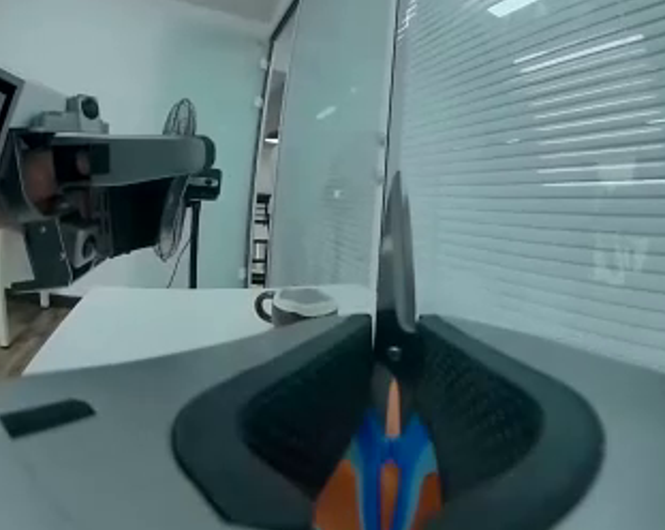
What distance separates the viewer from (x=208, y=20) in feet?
6.47

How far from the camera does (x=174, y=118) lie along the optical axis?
4.112ft

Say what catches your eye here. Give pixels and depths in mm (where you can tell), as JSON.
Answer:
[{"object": "small mug", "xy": [302, 308], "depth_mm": 477}, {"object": "scissors", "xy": [388, 488]}]

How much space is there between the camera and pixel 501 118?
45.6 cm

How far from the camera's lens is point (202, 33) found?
78.20 inches

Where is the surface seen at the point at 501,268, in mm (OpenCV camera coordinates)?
(277, 17, 500)

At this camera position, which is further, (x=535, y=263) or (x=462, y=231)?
(x=462, y=231)

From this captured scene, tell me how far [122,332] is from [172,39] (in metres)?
2.42

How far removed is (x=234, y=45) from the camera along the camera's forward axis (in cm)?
208.7

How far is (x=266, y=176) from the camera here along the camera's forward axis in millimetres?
2429

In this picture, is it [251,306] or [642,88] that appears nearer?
[642,88]

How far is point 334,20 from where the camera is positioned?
1.01 meters

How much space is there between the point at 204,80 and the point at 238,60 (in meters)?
0.30

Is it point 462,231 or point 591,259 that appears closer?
point 591,259

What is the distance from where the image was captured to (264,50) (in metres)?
2.17

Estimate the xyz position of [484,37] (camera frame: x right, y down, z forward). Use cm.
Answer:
(27.7, -41.2, 45.1)

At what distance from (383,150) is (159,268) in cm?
205.0

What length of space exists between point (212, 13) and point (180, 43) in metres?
0.35
